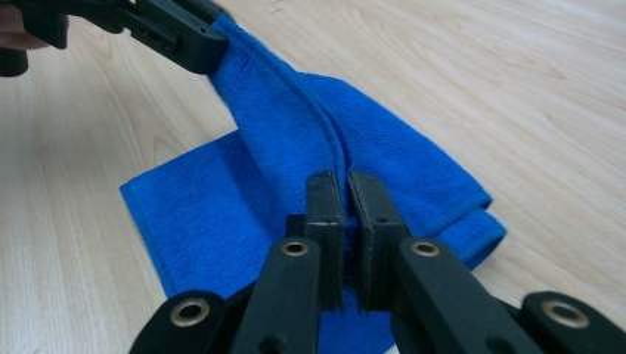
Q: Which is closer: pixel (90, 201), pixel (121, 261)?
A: pixel (121, 261)
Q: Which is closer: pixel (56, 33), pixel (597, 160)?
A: pixel (56, 33)
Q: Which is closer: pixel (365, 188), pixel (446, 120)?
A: pixel (365, 188)
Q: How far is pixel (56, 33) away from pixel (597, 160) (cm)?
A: 29.8
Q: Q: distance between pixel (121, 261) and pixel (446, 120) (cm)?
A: 22.5
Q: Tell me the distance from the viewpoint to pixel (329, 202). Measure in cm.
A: 8.6
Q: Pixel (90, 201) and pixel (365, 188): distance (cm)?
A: 18.9
